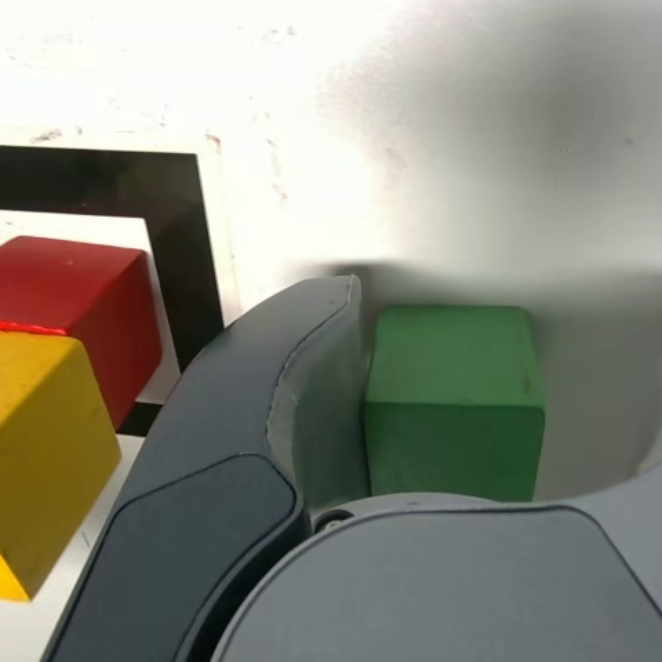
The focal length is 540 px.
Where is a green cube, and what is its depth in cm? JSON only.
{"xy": [453, 399], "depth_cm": 11.7}
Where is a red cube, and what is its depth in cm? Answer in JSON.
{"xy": [54, 295], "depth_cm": 13.1}
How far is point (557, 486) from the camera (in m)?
0.18
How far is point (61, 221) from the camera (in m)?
0.15
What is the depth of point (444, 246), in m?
0.14
